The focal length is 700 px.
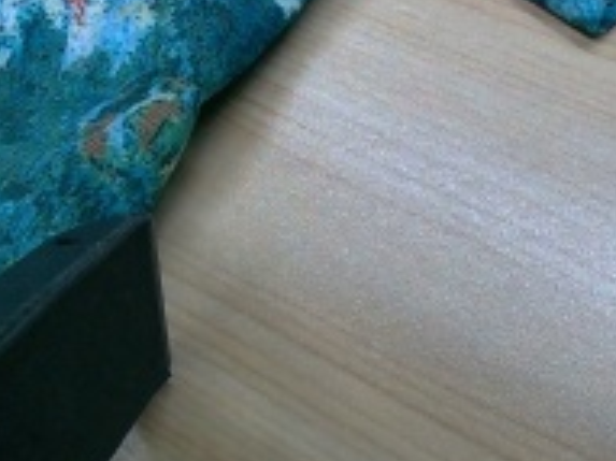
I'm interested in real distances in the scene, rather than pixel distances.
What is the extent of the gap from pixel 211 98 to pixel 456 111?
0.134 ft

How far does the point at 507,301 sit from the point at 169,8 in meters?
0.067

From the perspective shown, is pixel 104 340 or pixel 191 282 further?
pixel 191 282

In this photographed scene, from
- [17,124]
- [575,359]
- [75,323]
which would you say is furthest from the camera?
[17,124]

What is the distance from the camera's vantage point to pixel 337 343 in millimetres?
100

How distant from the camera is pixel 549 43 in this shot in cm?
11.4

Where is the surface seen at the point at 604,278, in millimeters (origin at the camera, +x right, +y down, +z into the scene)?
(43, 7, 96)

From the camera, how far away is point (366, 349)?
9.8 cm

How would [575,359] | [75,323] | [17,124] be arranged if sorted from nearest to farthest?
[75,323] → [575,359] → [17,124]

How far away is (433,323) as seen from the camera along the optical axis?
0.098 metres

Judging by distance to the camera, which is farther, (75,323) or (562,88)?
(562,88)

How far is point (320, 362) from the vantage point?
9.9 centimetres

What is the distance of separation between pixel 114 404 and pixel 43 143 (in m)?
0.046

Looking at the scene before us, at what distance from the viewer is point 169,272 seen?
0.109m

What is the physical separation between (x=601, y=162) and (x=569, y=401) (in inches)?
1.48

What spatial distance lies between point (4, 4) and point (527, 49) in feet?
0.290

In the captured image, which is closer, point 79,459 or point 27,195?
point 79,459

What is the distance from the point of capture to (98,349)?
7.3 centimetres

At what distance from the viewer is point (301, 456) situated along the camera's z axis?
0.094 m

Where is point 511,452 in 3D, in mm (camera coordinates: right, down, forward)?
(26, 29, 89)

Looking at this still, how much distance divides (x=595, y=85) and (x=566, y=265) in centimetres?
3.3

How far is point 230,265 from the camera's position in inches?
4.23

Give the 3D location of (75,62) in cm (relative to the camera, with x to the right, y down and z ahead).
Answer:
(-3.5, -2.6, 11.3)
